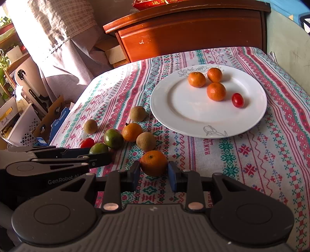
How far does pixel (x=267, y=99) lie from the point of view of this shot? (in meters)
It's about 0.187 m away.
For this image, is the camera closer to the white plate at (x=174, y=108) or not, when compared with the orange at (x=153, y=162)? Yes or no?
no
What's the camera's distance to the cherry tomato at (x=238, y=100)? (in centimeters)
Roughly 18.5 cm.
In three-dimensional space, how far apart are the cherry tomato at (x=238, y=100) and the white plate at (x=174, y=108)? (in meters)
I'd say 0.105 m.
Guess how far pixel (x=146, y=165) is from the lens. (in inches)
5.5 in, roughly.
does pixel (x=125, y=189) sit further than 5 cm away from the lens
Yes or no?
yes
